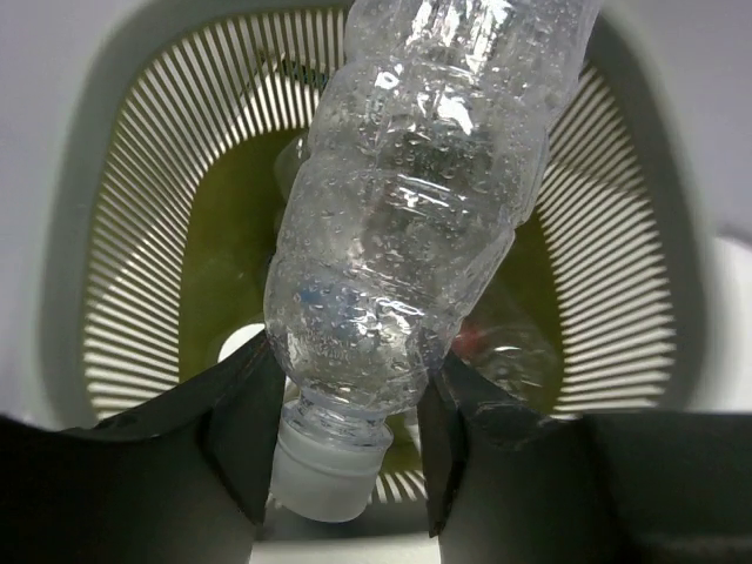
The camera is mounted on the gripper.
Measured from the fingertips, the white cap at (x=324, y=482) is 4.5cm away.
